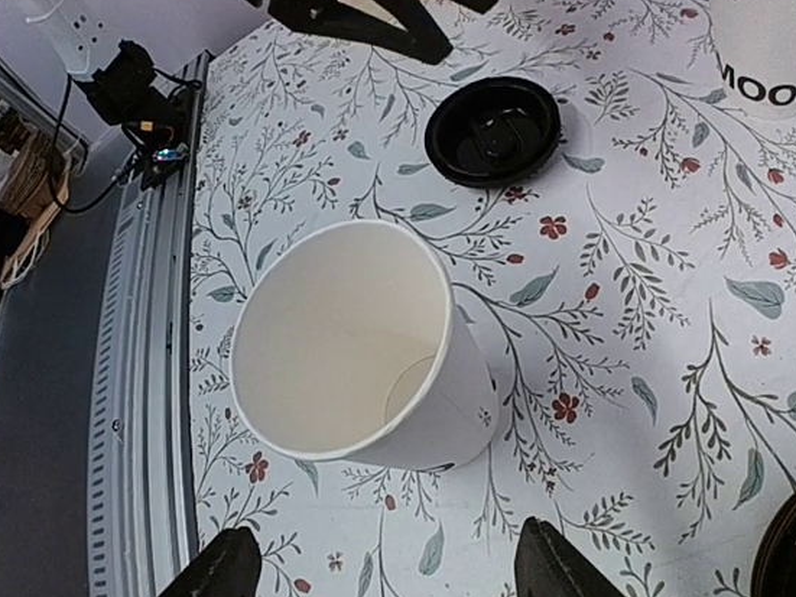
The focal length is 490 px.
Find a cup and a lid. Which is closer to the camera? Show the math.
Cup: pixel (357, 366), depth ≈ 23.5 cm
Lid: pixel (493, 132), depth ≈ 31.3 cm
Depths: 23.5 < 31.3
Closer: cup
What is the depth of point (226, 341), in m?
0.350
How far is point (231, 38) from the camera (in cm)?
71.1
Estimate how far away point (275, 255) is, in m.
0.369
